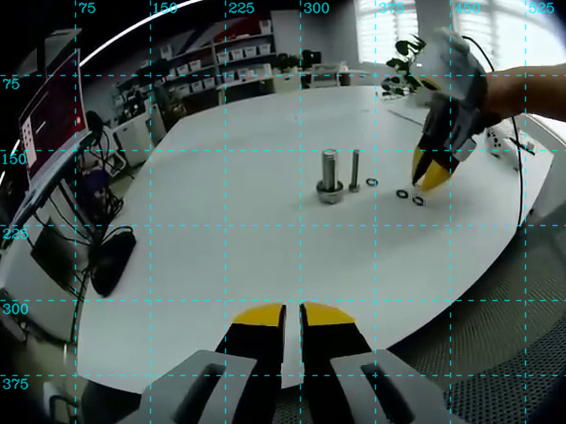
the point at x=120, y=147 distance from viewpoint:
97.9 inches
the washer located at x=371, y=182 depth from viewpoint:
11.4 inches
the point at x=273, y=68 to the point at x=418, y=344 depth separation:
106.2 inches
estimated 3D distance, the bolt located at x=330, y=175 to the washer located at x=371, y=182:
3.4 inches
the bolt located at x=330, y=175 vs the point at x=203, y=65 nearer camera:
the bolt located at x=330, y=175
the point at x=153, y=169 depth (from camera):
18.5 inches
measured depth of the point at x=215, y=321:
6.6 inches
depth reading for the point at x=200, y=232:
10.4 inches
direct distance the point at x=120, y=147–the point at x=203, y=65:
115.2 inches
